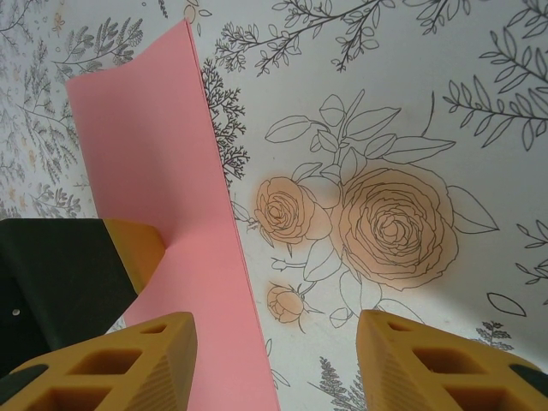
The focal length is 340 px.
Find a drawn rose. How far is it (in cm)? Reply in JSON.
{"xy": [392, 235], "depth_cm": 10.5}
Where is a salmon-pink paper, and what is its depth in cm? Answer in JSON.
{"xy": [141, 113], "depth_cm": 17.4}
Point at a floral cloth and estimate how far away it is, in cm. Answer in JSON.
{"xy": [379, 124], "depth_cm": 10.0}
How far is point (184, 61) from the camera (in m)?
0.146
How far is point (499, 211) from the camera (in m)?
0.086
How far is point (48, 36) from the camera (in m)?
0.223
